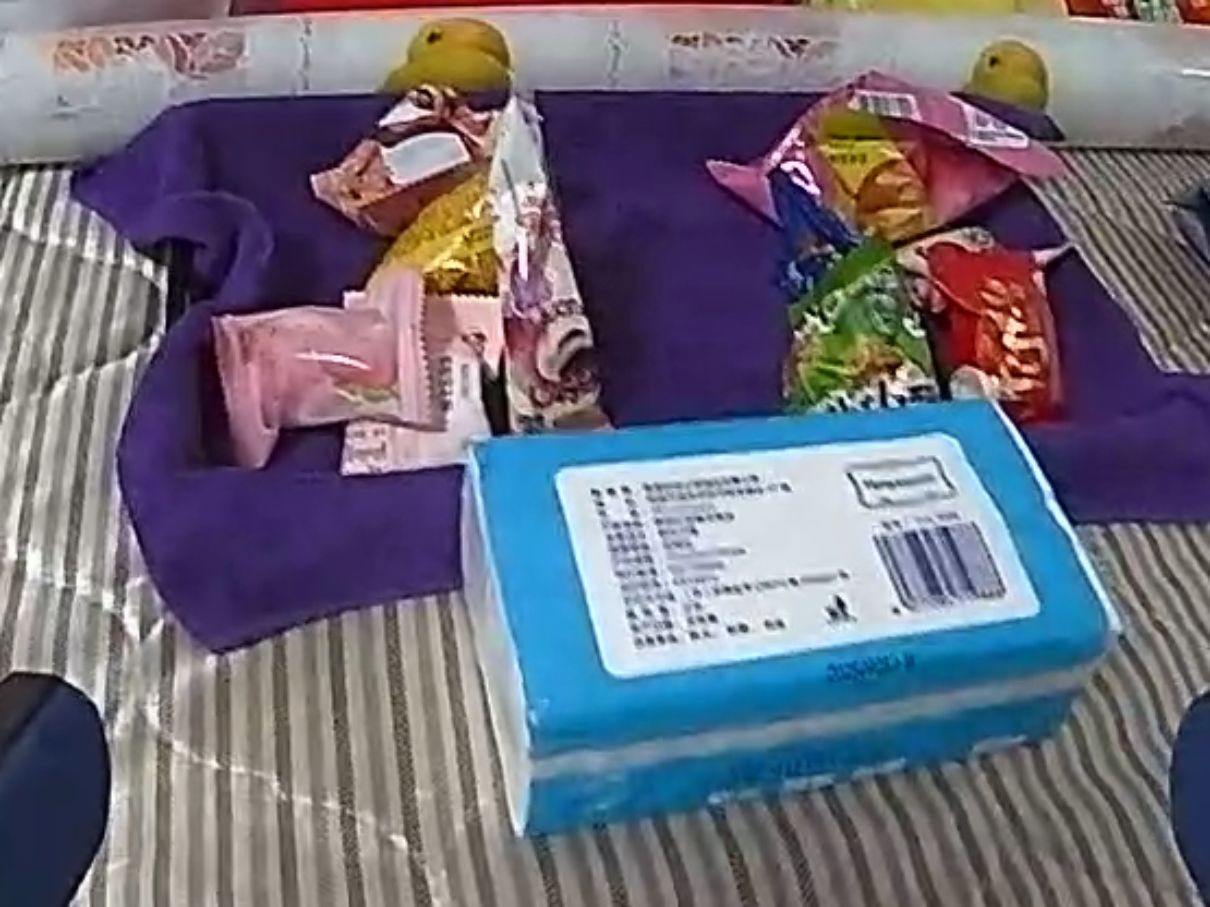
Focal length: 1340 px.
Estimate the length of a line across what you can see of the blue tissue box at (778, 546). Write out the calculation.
Actual size ≈ 9.8 cm
Endpoints: (756, 419), (821, 781)
Size in the image = √((821 - 756)² + (781 - 419)²) = 368 px
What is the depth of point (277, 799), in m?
0.318
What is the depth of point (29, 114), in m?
0.476
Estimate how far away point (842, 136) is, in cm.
47.9
